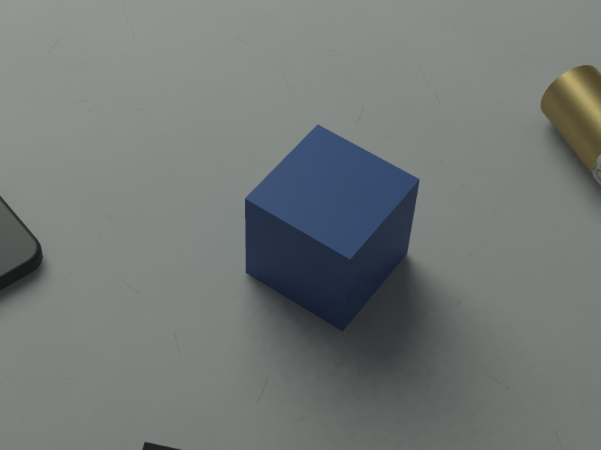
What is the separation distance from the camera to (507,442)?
0.471 meters

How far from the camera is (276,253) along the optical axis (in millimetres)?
492

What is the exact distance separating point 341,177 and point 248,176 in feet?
0.259

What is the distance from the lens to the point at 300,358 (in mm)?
492

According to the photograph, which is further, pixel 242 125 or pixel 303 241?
pixel 242 125

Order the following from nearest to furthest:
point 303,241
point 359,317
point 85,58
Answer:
1. point 303,241
2. point 359,317
3. point 85,58

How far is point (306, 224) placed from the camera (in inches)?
18.53

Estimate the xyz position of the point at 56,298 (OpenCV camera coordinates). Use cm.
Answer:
(-10.6, 3.2, 50.7)

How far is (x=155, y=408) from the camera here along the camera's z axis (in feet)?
1.560

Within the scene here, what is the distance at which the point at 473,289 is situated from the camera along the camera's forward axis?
0.517 metres

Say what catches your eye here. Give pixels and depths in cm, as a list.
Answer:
- cube [329,226]: 47.0 cm

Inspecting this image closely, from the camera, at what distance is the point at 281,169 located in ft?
1.602

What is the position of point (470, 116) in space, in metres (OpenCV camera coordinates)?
(0.085, -0.054, 0.582)

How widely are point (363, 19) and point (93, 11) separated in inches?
5.67

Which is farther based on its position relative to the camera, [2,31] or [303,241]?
[2,31]

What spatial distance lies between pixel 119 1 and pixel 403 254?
0.222 meters

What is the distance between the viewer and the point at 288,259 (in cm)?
48.9
